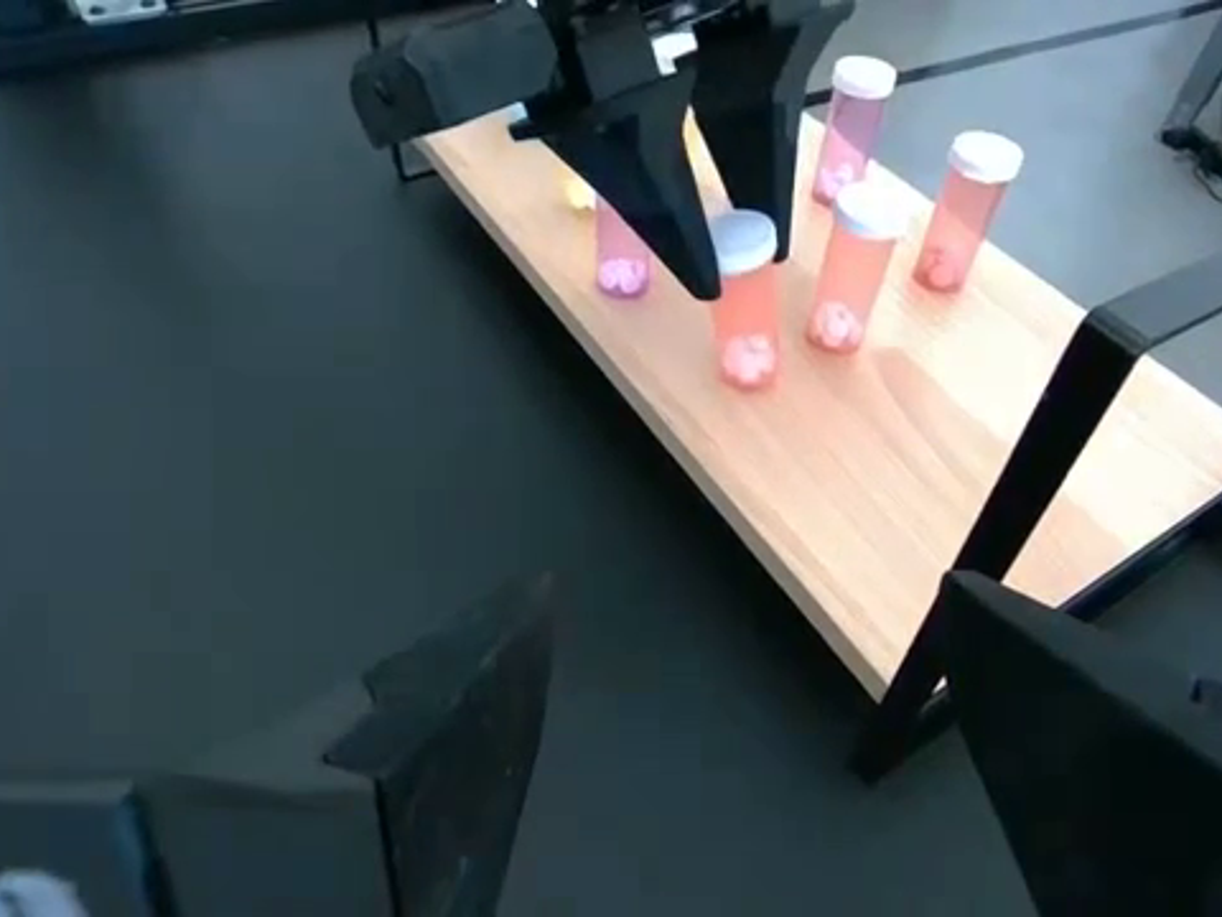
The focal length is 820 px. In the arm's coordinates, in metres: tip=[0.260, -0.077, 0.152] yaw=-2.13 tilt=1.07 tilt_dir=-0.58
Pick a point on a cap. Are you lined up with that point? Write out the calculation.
Cap: pixel (983, 154)
Going straight down, the gripper lands at: (677, 904)
Offset right in the picture ≈ 0.114 m
Offset up in the picture ≈ 0.241 m
Picture right, in the arm's axes = (cos(yaw), sin(yaw)) = (cos(-2.13), sin(-2.13)) = (-0.531, -0.848)
Picture up, in the arm's axes = (-sin(yaw), cos(yaw)) = (0.848, -0.531)
Move = offset right × picture right + offset up × picture up = 0.114 × (-0.531, -0.848) + 0.241 × (0.848, -0.531) = (0.144, -0.225) m
Target = tip + move = (0.260, -0.077) + (0.144, -0.225) = (0.404, -0.302) m
Distance to move = √(0.144² + (-0.225)²) = 0.267 m
Lined up (within 0.02 m)? 0.267 ≥ 0.02, so no
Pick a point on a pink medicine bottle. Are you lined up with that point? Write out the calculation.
Pink medicine bottle: pixel (866, 77)
Going straight down, the gripper lands at: (677, 904)
Offset right in the picture ≈ 0.078 m
Offset up in the picture ≈ 0.300 m
Picture right, in the arm's axes = (cos(yaw), sin(yaw)) = (cos(-2.13), sin(-2.13)) = (-0.531, -0.848)
Picture up, in the arm's axes = (-sin(yaw), cos(yaw)) = (0.848, -0.531)
Move = offset right × picture right + offset up × picture up = 0.078 × (-0.531, -0.848) + 0.300 × (0.848, -0.531) = (0.213, -0.225) m
Target = tip + move = (0.260, -0.077) + (0.213, -0.225) = (0.473, -0.302) m
Distance to move = √(0.213² + (-0.225)²) = 0.310 m
Lined up (within 0.02 m)? 0.310 ≥ 0.02, so no
